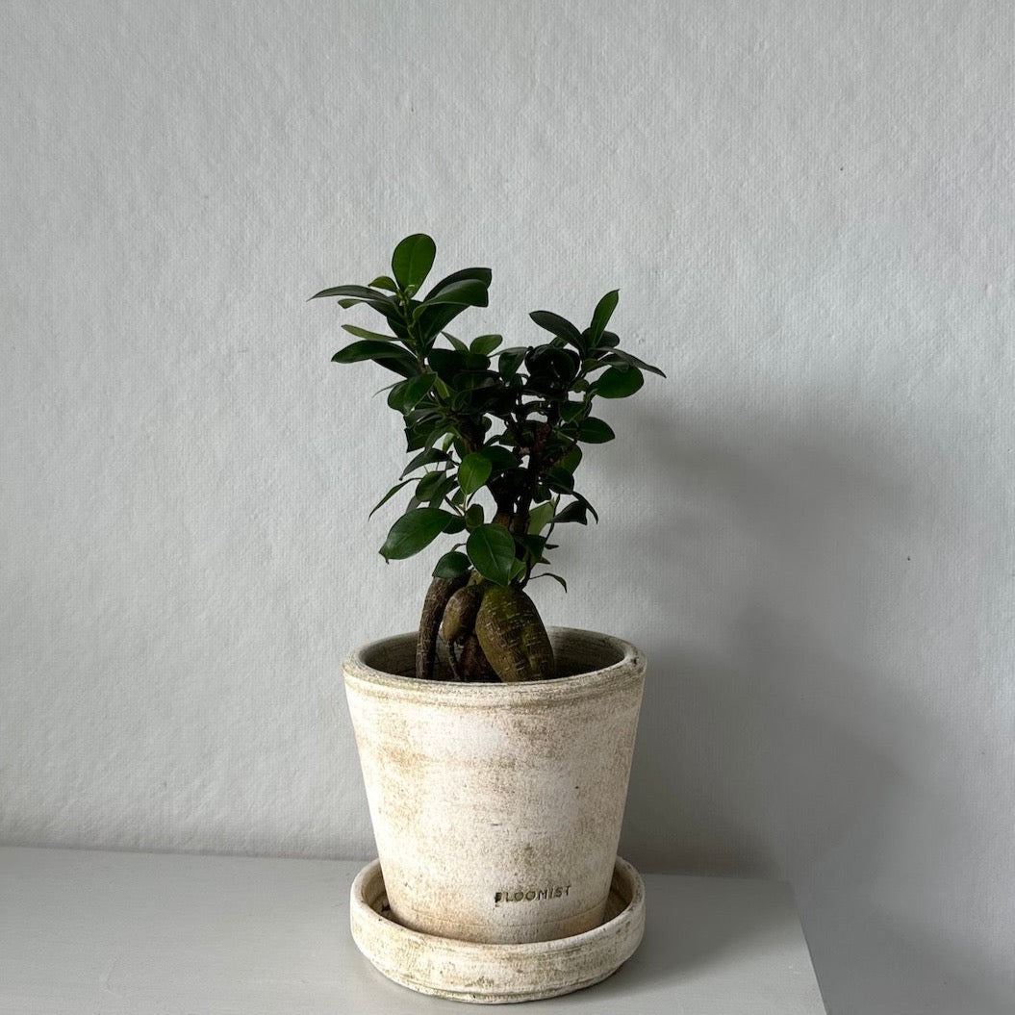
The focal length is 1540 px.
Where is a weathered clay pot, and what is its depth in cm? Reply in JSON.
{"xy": [496, 787], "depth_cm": 80.2}
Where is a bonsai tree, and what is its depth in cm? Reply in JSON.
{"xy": [485, 453], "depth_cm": 80.9}
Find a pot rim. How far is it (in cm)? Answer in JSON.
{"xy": [502, 690], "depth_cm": 79.2}
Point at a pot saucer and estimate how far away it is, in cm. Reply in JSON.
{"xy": [496, 958], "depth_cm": 80.2}
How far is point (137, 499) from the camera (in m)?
1.000
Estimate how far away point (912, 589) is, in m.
0.960
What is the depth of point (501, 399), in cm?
82.7
